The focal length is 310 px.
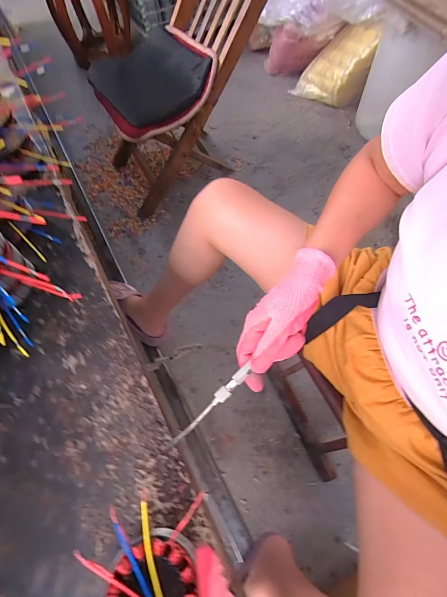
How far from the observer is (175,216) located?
3.696ft

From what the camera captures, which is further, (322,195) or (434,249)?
(322,195)

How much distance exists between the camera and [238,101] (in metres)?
1.358

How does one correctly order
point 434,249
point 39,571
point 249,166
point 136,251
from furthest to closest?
point 249,166
point 136,251
point 39,571
point 434,249

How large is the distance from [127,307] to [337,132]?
1130 millimetres

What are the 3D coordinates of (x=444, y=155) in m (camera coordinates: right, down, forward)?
(0.166, -0.107, 0.229)

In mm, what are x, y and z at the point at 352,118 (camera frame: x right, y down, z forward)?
(544, -760, 1290)

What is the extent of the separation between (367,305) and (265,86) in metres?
1.389

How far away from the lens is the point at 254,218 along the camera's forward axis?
20.40 inches

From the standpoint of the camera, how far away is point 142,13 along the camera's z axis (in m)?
1.307

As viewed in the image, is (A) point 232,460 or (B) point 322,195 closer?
(A) point 232,460

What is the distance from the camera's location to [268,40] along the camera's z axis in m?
1.459

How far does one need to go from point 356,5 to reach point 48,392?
1.502 metres

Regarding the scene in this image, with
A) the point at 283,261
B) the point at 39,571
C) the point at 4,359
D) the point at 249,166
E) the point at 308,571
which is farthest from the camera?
the point at 249,166

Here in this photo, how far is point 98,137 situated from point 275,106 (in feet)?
2.624

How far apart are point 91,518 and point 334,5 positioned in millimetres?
1580

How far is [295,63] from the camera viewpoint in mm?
1324

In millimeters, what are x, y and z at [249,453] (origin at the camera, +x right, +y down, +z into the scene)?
(72, 427, 844)

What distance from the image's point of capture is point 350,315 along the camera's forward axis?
433 mm

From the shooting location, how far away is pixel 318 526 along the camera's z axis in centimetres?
76.9

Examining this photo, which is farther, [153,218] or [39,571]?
[153,218]

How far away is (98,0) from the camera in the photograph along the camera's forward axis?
1303 mm

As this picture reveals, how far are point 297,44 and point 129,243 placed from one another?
1059mm
